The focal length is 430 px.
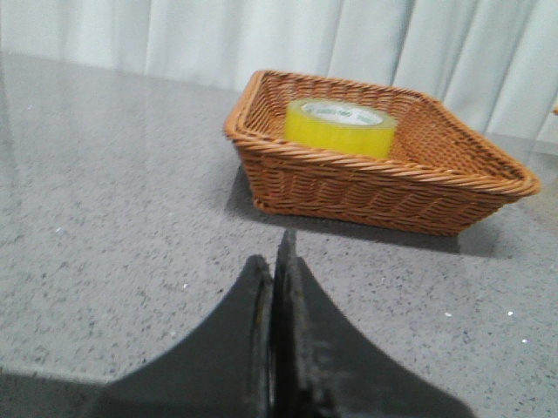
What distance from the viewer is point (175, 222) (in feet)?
1.03

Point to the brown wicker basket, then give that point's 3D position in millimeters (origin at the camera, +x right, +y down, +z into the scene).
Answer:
[375, 186], at (70, -2, 313)

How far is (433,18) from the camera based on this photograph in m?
0.70

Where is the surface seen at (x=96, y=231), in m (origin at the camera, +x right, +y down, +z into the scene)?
(-0.123, 0.028, 0.288)

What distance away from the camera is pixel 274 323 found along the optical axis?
10.4 centimetres

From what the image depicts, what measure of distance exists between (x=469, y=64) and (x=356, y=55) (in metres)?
0.20

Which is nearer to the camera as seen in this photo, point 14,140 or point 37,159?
point 37,159

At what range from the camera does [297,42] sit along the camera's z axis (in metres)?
0.73

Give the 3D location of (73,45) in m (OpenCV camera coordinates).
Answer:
(-0.356, -0.249, 0.745)

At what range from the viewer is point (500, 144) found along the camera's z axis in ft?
2.33

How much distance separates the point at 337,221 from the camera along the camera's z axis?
13.91 inches

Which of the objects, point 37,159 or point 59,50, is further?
point 59,50

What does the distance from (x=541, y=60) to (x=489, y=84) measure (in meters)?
0.09

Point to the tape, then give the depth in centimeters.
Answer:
(340, 128), 38.4 centimeters

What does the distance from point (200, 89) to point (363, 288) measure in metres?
0.55

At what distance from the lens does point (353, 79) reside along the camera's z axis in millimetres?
751

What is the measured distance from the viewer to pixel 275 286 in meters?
0.11

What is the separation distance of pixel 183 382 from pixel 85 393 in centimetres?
14.7

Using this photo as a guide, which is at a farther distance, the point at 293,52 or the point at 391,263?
the point at 293,52
